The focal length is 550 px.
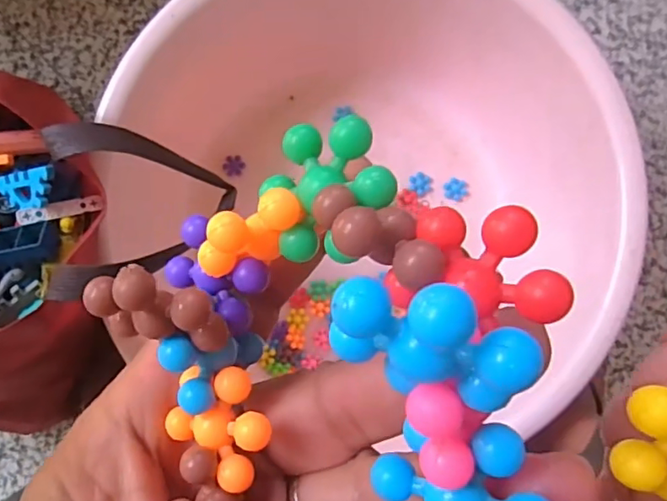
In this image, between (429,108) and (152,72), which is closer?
(152,72)

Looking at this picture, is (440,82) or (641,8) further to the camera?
(641,8)

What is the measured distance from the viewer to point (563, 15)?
0.523m

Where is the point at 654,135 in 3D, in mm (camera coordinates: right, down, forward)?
(380, -135, 712)

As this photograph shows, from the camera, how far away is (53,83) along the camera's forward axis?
656mm

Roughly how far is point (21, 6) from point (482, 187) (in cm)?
60.5

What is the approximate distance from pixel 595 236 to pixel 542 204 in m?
0.071

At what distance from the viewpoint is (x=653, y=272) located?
2.298ft

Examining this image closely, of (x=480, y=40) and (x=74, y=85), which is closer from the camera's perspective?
(x=480, y=40)

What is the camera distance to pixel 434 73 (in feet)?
2.118

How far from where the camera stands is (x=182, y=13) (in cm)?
50.5

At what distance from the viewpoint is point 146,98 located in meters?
0.507

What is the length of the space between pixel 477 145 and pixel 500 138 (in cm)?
3.2

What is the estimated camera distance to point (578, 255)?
619mm

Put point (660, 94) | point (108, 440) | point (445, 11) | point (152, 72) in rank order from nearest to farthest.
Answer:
1. point (108, 440)
2. point (152, 72)
3. point (445, 11)
4. point (660, 94)

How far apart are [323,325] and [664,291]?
1.342 feet

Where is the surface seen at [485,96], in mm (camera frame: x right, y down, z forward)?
(160, -163, 623)

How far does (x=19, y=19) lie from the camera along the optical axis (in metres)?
0.660

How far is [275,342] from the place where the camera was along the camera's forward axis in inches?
25.02

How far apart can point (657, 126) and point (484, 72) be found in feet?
0.836

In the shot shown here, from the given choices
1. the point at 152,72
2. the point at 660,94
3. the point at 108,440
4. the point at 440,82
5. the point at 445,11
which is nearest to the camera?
the point at 108,440

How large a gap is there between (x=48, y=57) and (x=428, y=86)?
459 millimetres

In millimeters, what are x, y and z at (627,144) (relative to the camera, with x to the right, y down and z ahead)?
(258, -92, 526)
